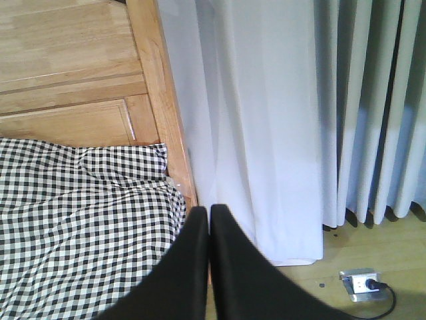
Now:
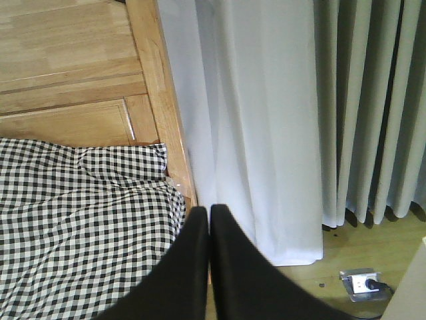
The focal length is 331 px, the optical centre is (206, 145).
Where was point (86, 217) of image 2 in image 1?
[86, 216]
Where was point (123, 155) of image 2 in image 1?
[123, 154]
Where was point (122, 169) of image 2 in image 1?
[123, 169]
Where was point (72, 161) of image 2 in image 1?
[72, 161]
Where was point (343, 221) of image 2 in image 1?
[343, 221]
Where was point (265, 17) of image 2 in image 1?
[265, 17]
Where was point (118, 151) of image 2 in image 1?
[119, 150]
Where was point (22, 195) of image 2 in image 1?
[23, 195]
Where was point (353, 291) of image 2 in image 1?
[353, 291]
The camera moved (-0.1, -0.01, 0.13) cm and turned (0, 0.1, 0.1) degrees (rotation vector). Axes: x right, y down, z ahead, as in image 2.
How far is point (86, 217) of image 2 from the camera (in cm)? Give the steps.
Match in image 1: (86, 216)
Lens distortion: small
Without the rotation = (86, 216) rotated by (0, -0.1, -0.1) degrees = (85, 216)
Shift in x = 85 - 86 = -1 px, too small to triangulate
Depth ~ 74.1 cm
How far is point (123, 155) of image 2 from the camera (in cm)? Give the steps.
Match in image 1: (123, 154)
Lens distortion: small
Without the rotation = (123, 154) rotated by (0, -0.1, -0.1) degrees = (122, 154)
Shift in x = 122 - 123 = -1 px, too small to triangulate
Depth ~ 84.0 cm
